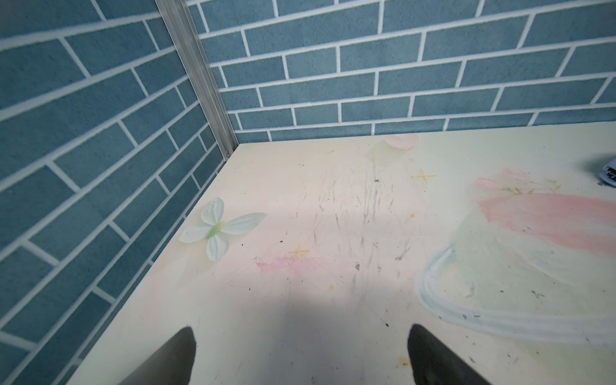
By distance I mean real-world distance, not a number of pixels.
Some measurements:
**Distance, the spot at pixel 492,169 to the spot at pixel 117,153?**
501 millimetres

**Tell me the distance from the viewpoint to the spot at pixel 492,169.**
281 millimetres

**Tell me how far into the scene the spot at pixel 504,125 sits, measured from the camera.**
358 millimetres

**The spot at pixel 212,227 is how far from the camera?**
291 millimetres

**From the camera, how far is the spot at pixel 492,100?**
340 millimetres

**the depth at the spot at pixel 117,153?**
293 millimetres

